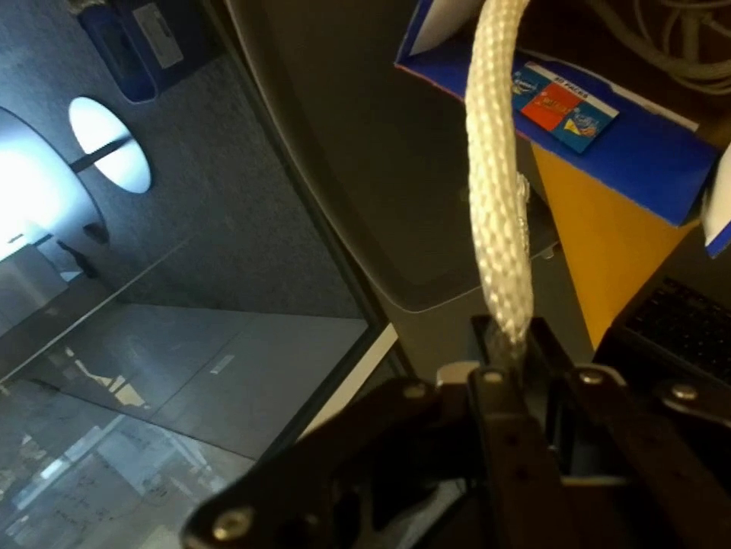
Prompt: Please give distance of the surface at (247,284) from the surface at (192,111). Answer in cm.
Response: It's about 110.1 cm.

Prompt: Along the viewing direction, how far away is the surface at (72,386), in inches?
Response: About 149.0 in.

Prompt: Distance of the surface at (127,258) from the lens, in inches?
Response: 164.1 in from the camera.

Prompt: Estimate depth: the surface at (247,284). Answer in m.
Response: Looks like 3.401 m.

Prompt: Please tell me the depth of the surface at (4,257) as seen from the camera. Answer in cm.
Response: Maybe 453.7 cm.

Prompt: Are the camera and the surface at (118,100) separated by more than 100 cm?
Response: yes

